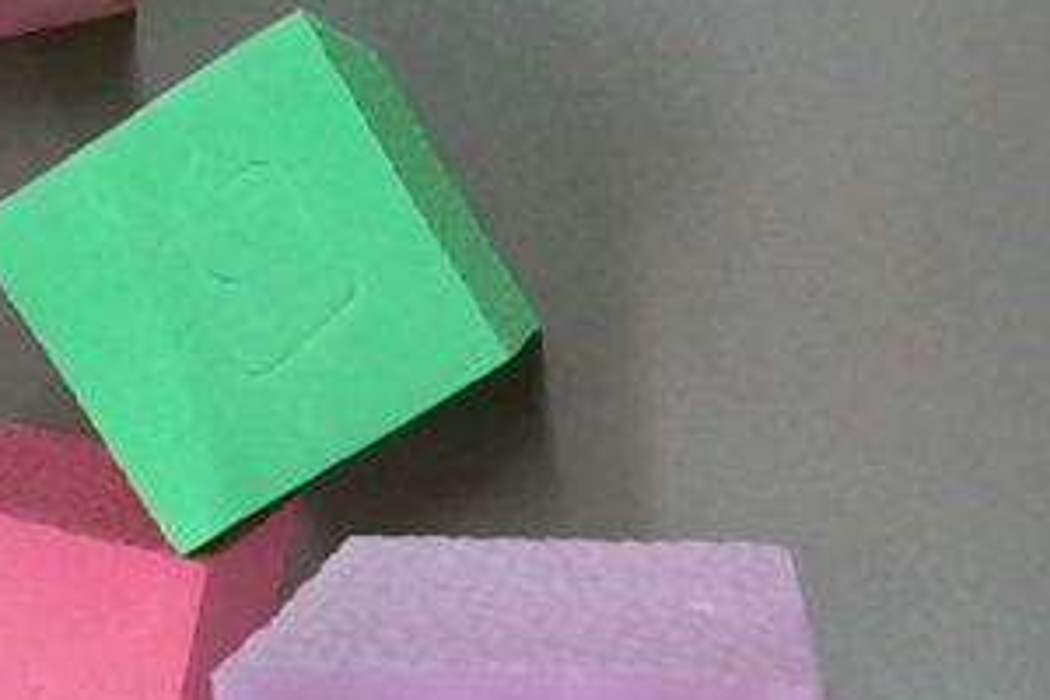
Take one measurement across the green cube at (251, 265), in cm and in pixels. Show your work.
Physical size: about 5.9 cm
Edge pixels: (147, 106), (368, 442)
Apparent size = sqrt((368 - 147)^2 + (442 - 106)^2) = 402 px
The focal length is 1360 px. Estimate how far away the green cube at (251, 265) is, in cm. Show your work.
Depth = focal length * physical size / apparent size = 1360 * 5.9 / 402 = 20.0 cm
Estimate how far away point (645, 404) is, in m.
0.266
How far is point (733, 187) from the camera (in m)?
0.260
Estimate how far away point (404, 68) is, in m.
0.257
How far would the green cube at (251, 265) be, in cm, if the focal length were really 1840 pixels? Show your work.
Depth = focal length * physical size / apparent size = 1840 * 5.9 / 402 = 27.0 cm
